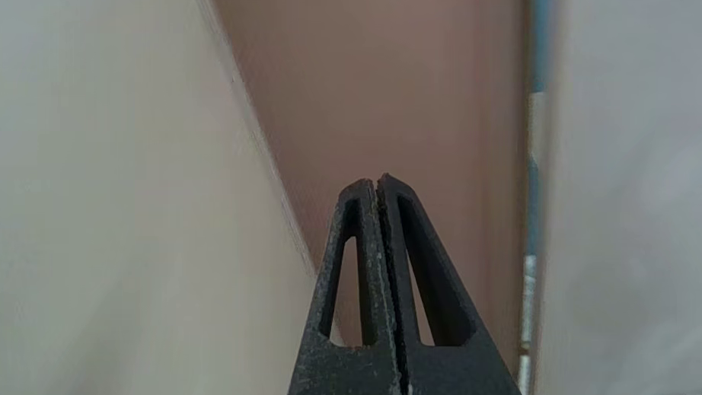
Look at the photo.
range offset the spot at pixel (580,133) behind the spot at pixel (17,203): 28.1cm.
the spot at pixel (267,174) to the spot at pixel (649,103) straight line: 38.8cm.
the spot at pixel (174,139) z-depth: 36.3cm.
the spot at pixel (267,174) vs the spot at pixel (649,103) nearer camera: The spot at pixel (649,103).
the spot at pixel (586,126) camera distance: 48.4cm.
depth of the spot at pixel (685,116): 47.3cm.
